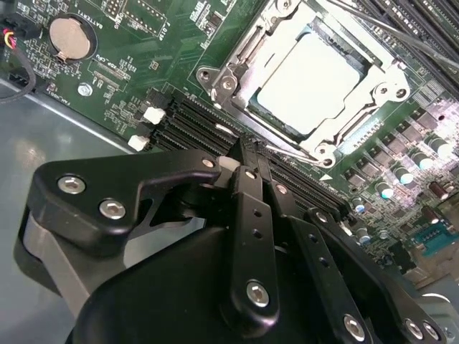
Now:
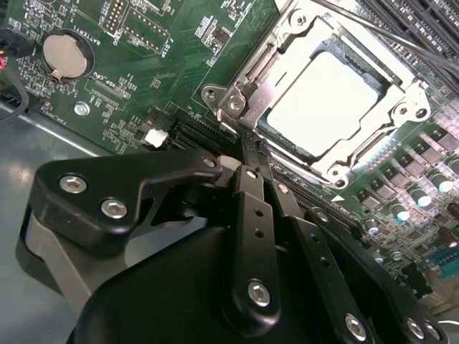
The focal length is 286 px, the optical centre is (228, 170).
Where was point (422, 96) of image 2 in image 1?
[401, 77]
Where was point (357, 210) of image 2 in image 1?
[345, 189]
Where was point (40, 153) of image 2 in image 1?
[45, 132]
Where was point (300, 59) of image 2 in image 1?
[286, 41]
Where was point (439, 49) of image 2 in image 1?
[415, 32]
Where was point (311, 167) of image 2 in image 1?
[300, 145]
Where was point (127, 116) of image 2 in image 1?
[127, 97]
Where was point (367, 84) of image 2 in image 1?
[350, 65]
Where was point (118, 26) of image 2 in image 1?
[119, 10]
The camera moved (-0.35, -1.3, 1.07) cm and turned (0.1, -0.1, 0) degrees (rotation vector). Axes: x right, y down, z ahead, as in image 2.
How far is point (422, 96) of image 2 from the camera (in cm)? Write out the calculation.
Match in image 1: (401, 77)
Lens distortion: small
Corrected for the turn = (401, 77) rotated by (-0.1, 0.1, 0) degrees = (402, 77)
Shift in x = 402 − 422 = -20 px
Pixels from centre = 402 − 228 = 174 px
Depth = (focal length × move right − pixels from centre × move ahead) ÷ shift = (286 × (-0.35) − 174 × 1.07) ÷ (-20) = (-100.1 − 186.18) ÷ (-20) = -286.28 ÷ (-20) = 14.3 cm
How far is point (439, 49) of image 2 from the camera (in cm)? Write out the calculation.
Match in image 1: (415, 32)
Lens distortion: small
Corrected for the turn = (415, 32) rotated by (-0.1, 0.1, 0) degrees = (416, 32)
Shift in x = 416 − 439 = -23 px
Pixels from centre = 416 − 228 = 188 px
Depth = (focal length × move right − pixels from centre × move ahead) ÷ shift = (286 × (-0.35) − 188 × 1.07) ÷ (-23) = (-100.1 − 201.16) ÷ (-23) = -301.26 ÷ (-23) = 13.1 cm
